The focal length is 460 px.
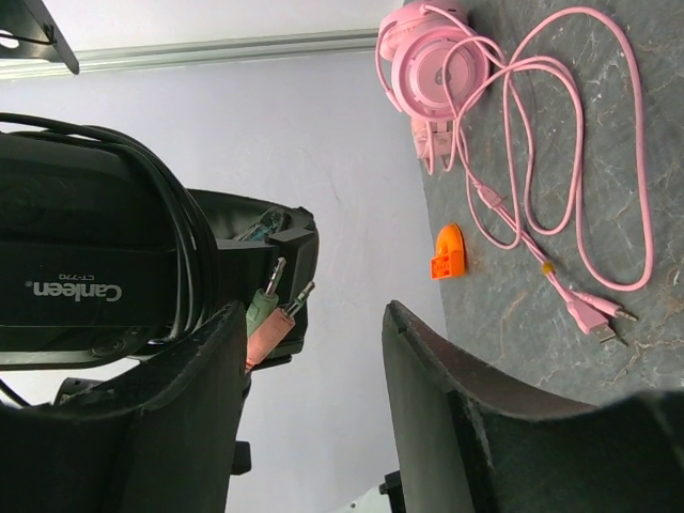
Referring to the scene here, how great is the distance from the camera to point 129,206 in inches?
5.34

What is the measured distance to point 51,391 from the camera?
71.3 cm

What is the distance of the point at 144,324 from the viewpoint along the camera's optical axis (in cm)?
14.0

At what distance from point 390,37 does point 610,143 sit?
0.289 meters

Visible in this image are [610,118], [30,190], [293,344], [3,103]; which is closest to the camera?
[30,190]

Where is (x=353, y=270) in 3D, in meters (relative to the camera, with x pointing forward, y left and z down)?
(0.843, -0.019, 0.026)

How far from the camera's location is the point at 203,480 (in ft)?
0.287

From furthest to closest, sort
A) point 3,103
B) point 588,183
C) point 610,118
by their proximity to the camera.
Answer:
point 3,103 > point 588,183 > point 610,118

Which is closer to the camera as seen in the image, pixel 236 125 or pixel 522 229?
pixel 522 229

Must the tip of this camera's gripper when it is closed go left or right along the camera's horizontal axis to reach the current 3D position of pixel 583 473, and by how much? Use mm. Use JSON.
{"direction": "right", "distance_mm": 31}

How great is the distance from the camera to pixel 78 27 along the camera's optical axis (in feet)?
2.627

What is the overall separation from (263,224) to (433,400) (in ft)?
0.579

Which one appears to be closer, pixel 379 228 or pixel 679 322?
pixel 679 322

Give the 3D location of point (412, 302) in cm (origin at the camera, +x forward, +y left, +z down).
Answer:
(83.9, -12.5, 8.4)

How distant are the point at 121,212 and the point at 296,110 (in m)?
0.808

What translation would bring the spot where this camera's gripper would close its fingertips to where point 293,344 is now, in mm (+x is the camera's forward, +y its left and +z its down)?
(132, 21, 37)

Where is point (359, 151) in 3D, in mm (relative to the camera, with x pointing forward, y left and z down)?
(889, -32, -201)

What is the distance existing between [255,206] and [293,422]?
612 mm

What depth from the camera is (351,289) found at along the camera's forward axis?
83.7 centimetres

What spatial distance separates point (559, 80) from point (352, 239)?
20.08 inches

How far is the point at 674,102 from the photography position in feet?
0.898

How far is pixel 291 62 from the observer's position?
913 millimetres

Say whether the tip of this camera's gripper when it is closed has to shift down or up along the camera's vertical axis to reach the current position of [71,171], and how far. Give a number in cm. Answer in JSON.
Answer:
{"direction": "up", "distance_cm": 4.1}

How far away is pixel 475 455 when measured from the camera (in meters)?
0.061

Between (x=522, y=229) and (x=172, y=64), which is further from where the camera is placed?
(x=172, y=64)

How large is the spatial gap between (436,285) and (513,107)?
17.21 inches

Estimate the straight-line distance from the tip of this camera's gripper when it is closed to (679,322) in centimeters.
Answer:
25.3
